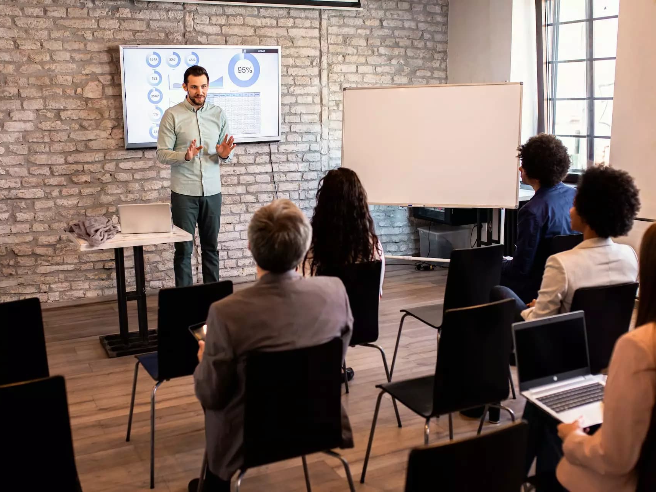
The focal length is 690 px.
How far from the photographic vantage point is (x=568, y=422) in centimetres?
181

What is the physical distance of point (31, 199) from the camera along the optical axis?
533 cm

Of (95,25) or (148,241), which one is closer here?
(148,241)

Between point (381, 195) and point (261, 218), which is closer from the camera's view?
point (261, 218)

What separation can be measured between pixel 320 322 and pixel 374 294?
3.85 feet

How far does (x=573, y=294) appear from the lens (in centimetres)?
247

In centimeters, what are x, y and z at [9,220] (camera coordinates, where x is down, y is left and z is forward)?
(-19, 246, 528)

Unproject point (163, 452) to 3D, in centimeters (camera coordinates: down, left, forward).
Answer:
(93, 75, 310)

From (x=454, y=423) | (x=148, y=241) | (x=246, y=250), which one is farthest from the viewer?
(x=246, y=250)

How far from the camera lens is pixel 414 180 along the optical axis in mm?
5685

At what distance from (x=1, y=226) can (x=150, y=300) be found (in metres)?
1.26

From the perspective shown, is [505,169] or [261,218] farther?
[505,169]

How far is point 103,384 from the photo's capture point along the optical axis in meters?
3.90

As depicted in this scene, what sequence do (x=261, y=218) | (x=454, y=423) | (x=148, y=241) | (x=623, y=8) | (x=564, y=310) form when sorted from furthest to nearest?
(x=623, y=8) → (x=148, y=241) → (x=454, y=423) → (x=564, y=310) → (x=261, y=218)

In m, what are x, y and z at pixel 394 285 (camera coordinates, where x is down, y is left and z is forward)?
(0.35, -0.59, 6.01)

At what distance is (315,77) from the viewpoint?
20.6ft

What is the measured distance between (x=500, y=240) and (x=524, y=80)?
4.83 feet

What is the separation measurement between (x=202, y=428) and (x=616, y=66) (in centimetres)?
394

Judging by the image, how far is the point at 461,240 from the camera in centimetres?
659

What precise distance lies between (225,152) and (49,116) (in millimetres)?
1517

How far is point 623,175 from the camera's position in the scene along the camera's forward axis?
2.47m

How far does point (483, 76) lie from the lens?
6502 mm

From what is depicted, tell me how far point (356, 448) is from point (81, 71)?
381 cm
